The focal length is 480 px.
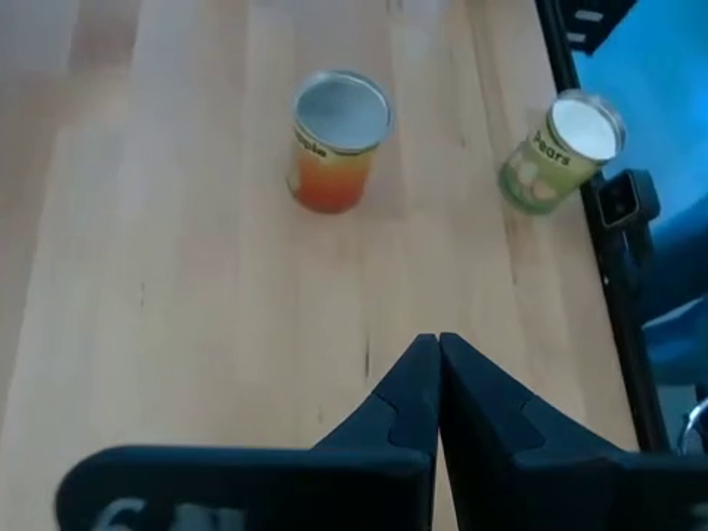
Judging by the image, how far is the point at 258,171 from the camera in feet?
1.351

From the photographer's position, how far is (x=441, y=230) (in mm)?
423

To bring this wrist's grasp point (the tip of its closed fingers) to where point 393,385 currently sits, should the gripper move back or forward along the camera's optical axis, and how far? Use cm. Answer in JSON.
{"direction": "back", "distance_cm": 3.2}

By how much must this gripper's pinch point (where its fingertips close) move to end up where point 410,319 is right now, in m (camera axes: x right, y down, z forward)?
(0.029, 0.024, 0.282)

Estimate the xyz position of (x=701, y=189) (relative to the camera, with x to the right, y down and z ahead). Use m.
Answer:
(1.235, -0.270, 1.600)

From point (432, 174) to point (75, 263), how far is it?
0.299m

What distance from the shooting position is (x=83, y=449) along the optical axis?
12.61 inches

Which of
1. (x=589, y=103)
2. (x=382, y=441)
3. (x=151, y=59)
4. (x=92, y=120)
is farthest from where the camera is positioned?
(x=151, y=59)

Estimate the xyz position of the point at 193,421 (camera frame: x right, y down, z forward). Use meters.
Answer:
(-0.110, 0.108, 0.337)

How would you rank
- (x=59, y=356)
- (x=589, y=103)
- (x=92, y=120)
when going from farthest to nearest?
(x=92, y=120)
(x=589, y=103)
(x=59, y=356)

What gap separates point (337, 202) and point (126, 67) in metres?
0.220

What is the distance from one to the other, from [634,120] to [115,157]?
1.823 meters

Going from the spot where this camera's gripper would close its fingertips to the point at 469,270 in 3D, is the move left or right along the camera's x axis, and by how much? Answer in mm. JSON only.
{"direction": "right", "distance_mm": 84}

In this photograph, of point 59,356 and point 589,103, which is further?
point 589,103

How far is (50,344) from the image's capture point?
0.339 metres

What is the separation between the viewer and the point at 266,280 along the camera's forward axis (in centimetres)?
38.0

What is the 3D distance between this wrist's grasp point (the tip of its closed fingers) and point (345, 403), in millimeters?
265

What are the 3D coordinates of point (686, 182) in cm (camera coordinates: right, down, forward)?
(118.0, -29.6, 160.2)

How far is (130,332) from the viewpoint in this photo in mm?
350

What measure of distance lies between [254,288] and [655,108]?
1916 mm

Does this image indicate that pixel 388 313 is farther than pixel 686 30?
No

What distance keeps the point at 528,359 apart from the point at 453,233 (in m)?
0.127

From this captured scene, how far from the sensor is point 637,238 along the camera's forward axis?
1.378 feet

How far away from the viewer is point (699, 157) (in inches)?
65.44

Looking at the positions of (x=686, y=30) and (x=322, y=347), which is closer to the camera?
(x=322, y=347)

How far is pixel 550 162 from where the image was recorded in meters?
0.381

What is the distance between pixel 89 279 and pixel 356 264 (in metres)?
0.198
